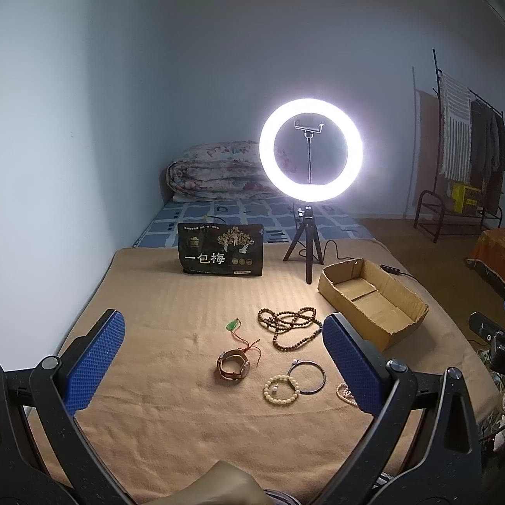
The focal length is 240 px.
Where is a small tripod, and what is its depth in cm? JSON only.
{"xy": [309, 241], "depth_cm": 61.7}
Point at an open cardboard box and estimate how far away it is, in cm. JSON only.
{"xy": [371, 301], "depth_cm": 50.7}
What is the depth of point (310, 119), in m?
0.491
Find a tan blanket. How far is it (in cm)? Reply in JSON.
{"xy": [181, 303], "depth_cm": 56.9}
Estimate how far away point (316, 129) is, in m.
0.479
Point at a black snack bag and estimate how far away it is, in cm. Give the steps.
Location: (220, 250)
Endpoints: (177, 248), (263, 250)
Size in pixels = √((263 - 177)² + (250 - 248)²) = 86 px
Actual size ≈ 23.6 cm
Depth = focal length · actual size / size in pixels = 240 · 23.6 / 86 = 65.9 cm
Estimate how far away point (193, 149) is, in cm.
128.8
